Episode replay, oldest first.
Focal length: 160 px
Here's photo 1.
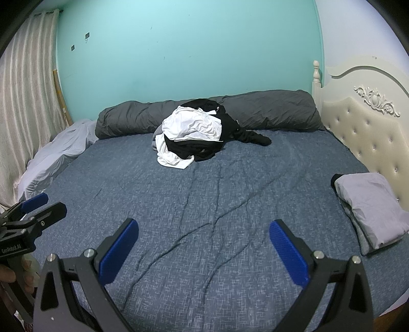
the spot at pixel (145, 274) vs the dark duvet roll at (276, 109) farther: the dark duvet roll at (276, 109)
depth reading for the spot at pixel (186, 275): 34.3cm
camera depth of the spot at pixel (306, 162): 67.2cm
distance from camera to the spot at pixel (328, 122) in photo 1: 85.7cm
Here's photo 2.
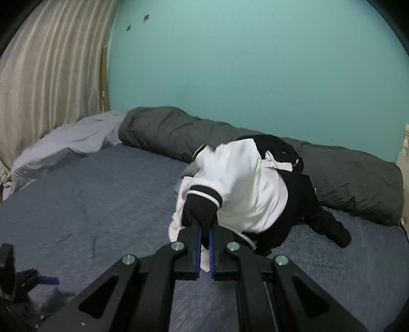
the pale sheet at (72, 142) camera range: 72.0cm
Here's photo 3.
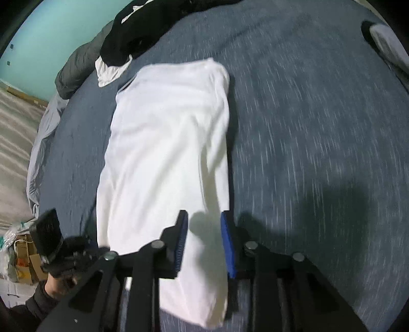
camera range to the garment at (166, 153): 16.8cm
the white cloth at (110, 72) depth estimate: 41.3cm
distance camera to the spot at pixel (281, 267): 6.2cm
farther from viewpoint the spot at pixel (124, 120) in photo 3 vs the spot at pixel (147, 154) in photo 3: the spot at pixel (124, 120) in photo 3
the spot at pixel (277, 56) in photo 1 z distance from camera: 90.3cm
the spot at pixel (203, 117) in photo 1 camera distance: 83.3cm
